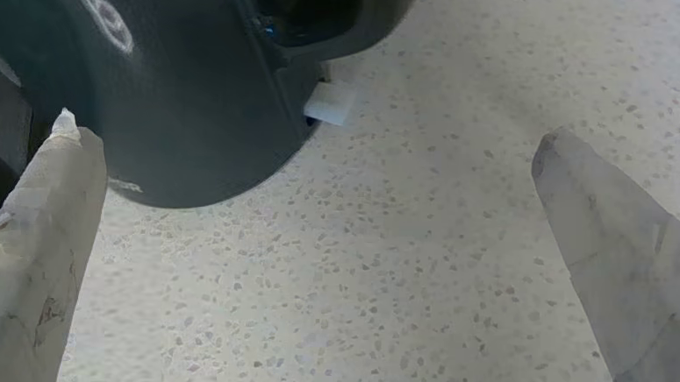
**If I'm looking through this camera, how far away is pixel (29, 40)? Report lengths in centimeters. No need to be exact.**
17 centimeters

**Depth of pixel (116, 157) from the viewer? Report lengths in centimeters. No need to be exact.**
22 centimeters

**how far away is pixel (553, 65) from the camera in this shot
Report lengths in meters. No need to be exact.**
0.27 meters

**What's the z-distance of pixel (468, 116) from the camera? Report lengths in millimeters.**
260 millimeters

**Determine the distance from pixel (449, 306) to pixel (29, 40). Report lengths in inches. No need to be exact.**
7 inches

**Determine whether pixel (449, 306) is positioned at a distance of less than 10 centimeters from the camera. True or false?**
false

